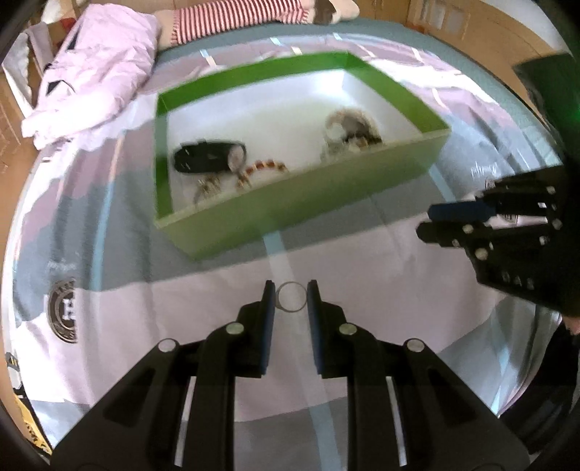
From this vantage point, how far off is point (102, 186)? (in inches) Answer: about 9.1 in
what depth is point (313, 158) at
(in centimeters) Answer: about 23.8 cm
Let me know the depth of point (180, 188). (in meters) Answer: about 0.204 m
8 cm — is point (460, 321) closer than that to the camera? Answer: no
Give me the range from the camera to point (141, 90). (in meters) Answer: about 0.368 m
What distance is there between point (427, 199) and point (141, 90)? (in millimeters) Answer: about 615 mm
